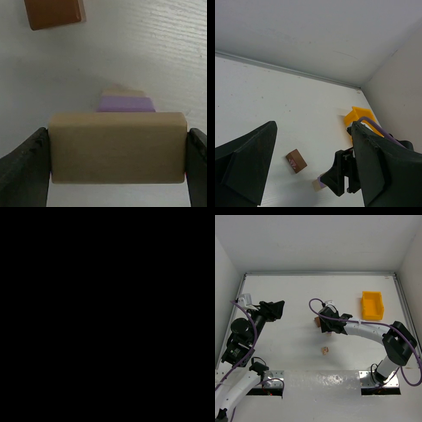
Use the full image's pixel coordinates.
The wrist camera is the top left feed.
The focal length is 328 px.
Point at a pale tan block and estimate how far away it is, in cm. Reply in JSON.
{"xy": [118, 156], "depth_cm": 14.0}
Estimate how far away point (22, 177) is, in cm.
9.7
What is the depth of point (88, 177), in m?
0.143
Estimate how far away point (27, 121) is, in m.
0.223
